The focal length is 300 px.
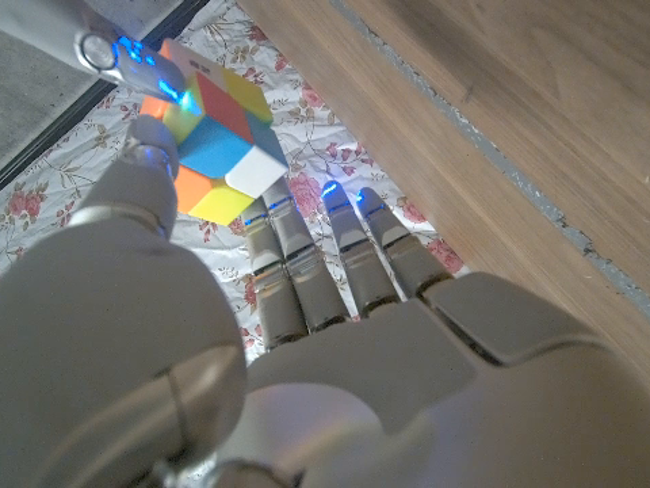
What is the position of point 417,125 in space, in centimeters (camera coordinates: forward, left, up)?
(32.2, -9.8, 11.4)

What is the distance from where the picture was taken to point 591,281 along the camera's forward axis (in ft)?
0.792

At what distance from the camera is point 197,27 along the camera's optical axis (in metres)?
0.686

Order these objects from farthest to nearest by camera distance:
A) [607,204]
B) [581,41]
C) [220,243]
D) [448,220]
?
[220,243], [448,220], [607,204], [581,41]

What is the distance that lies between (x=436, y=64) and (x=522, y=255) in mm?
194

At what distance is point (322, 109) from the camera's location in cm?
57.9

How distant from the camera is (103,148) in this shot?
27.04 inches

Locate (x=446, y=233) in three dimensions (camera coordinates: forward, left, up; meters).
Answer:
(0.462, -0.184, 0.014)

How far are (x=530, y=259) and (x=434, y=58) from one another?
0.199m

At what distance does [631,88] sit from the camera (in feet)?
0.443

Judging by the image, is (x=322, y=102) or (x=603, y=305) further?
(x=322, y=102)

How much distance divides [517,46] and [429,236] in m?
0.349

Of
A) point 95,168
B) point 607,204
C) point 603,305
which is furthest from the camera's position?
point 95,168

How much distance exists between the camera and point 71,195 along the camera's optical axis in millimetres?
682

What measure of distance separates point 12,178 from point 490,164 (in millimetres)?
1016

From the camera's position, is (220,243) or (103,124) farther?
(103,124)

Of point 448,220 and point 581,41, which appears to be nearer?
point 581,41

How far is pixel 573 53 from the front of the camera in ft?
0.481

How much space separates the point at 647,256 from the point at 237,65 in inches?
27.17

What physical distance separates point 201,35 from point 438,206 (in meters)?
0.626

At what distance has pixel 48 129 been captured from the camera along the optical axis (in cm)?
73.8

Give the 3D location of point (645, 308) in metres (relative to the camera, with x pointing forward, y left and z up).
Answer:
(0.211, -0.224, -0.042)

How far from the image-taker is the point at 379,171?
0.532 metres
